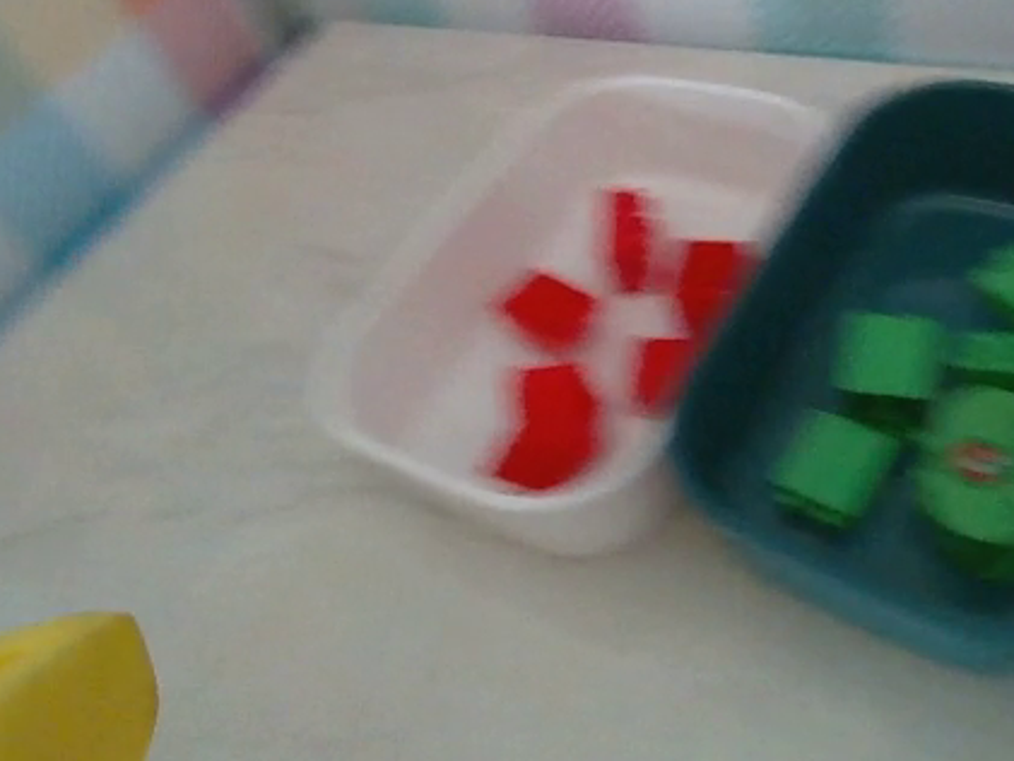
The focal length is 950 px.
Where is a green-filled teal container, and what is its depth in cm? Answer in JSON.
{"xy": [950, 172], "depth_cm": 44.4}
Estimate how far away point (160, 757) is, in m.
0.38
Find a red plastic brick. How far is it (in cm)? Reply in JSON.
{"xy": [550, 309], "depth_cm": 45.4}
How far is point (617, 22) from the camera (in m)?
0.66
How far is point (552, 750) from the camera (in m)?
0.34
